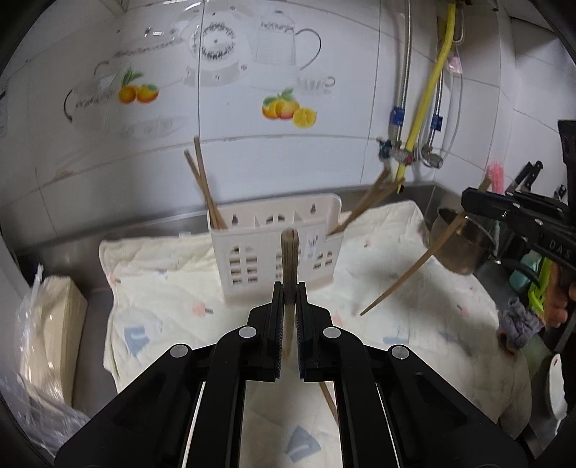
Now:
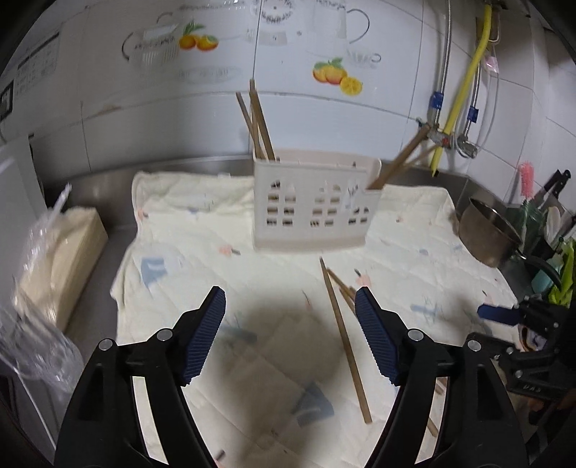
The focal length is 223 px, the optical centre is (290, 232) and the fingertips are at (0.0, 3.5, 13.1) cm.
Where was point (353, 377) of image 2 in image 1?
[332, 411]
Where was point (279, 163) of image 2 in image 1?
[234, 232]
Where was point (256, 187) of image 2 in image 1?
[216, 252]
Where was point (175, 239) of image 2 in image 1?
[150, 303]
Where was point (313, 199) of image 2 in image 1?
[274, 257]
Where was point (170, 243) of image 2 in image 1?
[146, 308]
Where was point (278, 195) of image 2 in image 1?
[239, 258]
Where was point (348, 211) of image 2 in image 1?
[311, 259]
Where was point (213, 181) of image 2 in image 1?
[175, 242]
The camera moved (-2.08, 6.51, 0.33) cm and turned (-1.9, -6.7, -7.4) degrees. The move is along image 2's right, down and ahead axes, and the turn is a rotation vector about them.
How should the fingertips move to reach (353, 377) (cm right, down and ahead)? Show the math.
Match in image 1: (332, 411)
Lens distortion: too large to triangulate
Depth ≈ 19.1 cm
Right of the camera ≈ 6.6 cm
Down from the camera ≈ 15.3 cm
From the fingertips = (right, down, depth) - fingertips = (6.6, 15.3, 19.1) - (0.0, 3.5, 13.1) = (6.6, 11.8, 6.0) cm
If I closed now, would that point be between the fingertips? no
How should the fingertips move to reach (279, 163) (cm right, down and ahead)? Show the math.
Match in image 1: (234, 232)
Lens distortion: small
Without the rotation = (234, 232) rotated by (1.9, 6.7, 7.4) degrees = (262, 219)
Disparity in y = 219 - 163 = 56 px
Pixels from centre = 219 - 232 = -13 px
Depth = (focal length × move down - pixels from centre × move ahead) / disparity = (223 × 6.51 - (-13) × 0.33) / 56 = (1451.73 - (-4.29)) / 56 = 1456.02 / 56 = 26.0 cm
Right of the camera ≈ -1.3 cm
Down from the camera ≈ -8.3 cm
From the fingertips = (right, down, depth) - fingertips = (-1.3, -8.3, 26.0) - (0.0, 3.5, 13.1) = (-1.3, -11.8, 12.9) cm
If I closed now, would that point be between the fingertips? no
